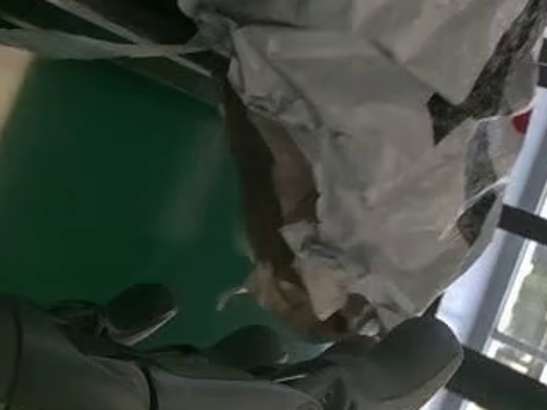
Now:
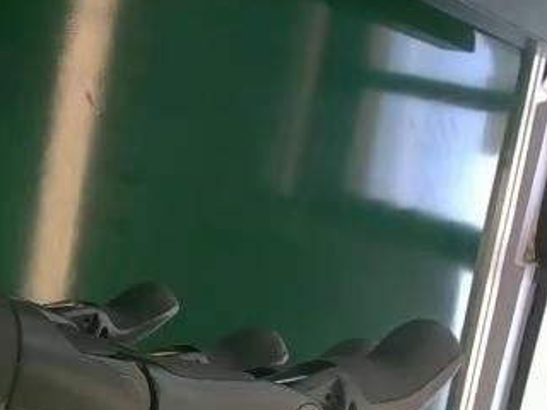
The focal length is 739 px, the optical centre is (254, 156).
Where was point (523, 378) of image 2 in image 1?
out of view
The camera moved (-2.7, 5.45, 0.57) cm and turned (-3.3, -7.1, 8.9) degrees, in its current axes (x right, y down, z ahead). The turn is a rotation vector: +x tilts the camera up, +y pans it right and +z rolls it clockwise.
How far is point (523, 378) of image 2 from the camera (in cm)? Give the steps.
Same point in image 1: out of view, so can't triangulate
Depth ~ 269.5 cm
